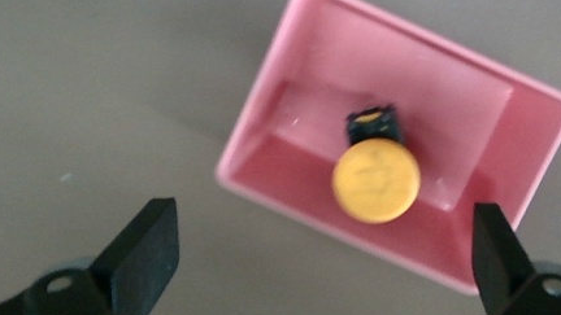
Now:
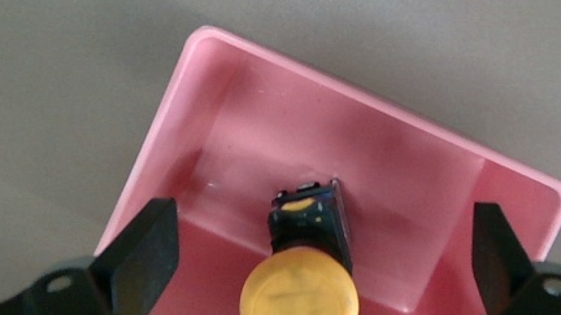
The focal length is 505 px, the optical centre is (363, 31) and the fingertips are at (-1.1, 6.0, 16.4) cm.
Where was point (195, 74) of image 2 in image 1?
[298, 16]
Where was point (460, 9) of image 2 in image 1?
out of view
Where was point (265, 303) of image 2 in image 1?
[352, 176]
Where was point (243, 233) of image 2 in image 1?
[321, 146]
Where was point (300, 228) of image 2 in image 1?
[370, 134]
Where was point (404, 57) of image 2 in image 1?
[449, 7]
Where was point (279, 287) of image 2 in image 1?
[362, 164]
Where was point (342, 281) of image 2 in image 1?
[408, 161]
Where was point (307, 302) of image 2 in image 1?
[382, 175]
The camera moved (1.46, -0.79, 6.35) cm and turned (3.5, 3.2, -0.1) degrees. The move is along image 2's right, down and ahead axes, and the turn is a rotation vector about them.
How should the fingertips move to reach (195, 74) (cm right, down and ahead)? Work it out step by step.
In image 1: (298, 16)
Lens distortion: small
Corrected for the turn = (298, 16) rotated by (-3.5, -3.2, 0.1) degrees = (269, 47)
Disparity in x = 269 - 195 = 74 px
Pixels from centre = 269 - 363 = -94 px
Depth = (focal length · move right - pixels from centre · move ahead) / disparity = (505 · 1.46 - (-94) · 6.35) / 74 = (737.3 - (-596.9)) / 74 = 1334.2 / 74 = 18.0 cm
Right of the camera = (x - centre x) · depth / focal length = (195 - 363) · 18.0 / 505 = -6.0 cm
Down from the camera = (y - centre y) · depth / focal length = (74 - 31) · 18.0 / 505 = 1.5 cm
Offset = (right, down, depth) - fingertips = (-6.0, 1.5, 18.0) - (-1.1, 6.0, 16.4) = (-4.9, -4.5, 1.6) cm
Is that point where the fingertips would close? no
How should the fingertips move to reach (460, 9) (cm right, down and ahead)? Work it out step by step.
In image 1: out of view, so can't triangulate
Depth by eye ≈ 24.2 cm
Right of the camera = (x - centre x) · depth / focal length = (460 - 363) · 24.2 / 505 = 4.6 cm
Down from the camera = (y - centre y) · depth / focal length = (9 - 31) · 24.2 / 505 = -1.1 cm
Offset = (right, down, depth) - fingertips = (4.6, -1.1, 24.2) - (-1.1, 6.0, 16.4) = (5.7, -7.1, 7.8) cm
Is that point where the fingertips would close? no
